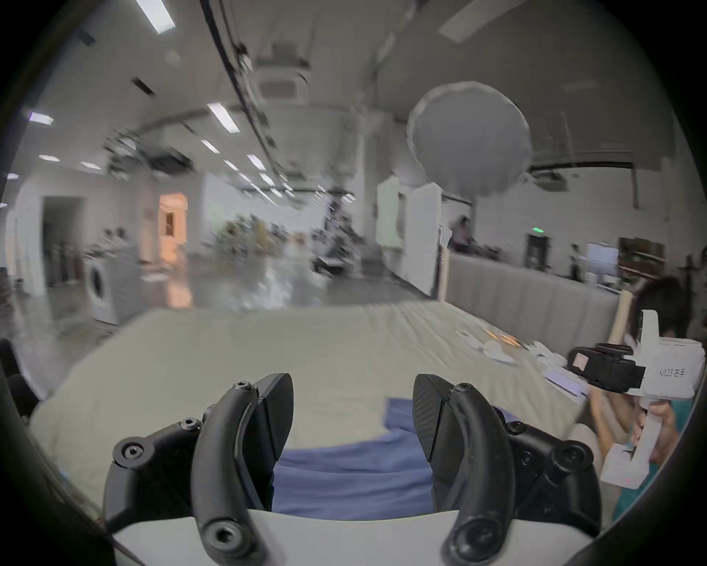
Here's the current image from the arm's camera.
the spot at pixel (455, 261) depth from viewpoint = 129 centimeters
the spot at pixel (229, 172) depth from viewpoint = 588 centimeters
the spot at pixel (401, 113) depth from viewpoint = 510 centimeters
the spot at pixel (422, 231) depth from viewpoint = 334 centimeters
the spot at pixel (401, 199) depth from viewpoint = 428 centimeters
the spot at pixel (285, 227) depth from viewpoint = 683 centimeters
